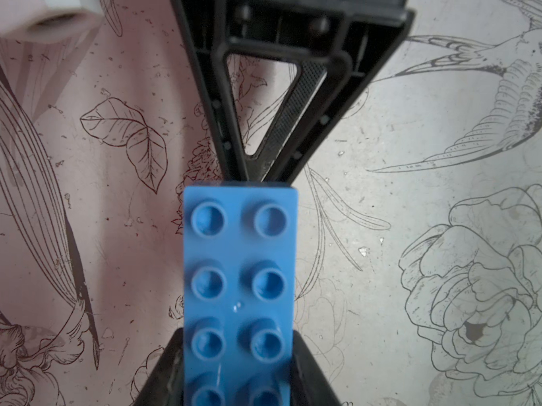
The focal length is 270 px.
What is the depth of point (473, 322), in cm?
19.1
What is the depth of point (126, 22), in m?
0.17
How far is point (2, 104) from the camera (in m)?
0.17
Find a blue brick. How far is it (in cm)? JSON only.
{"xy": [239, 220], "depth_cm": 7.6}
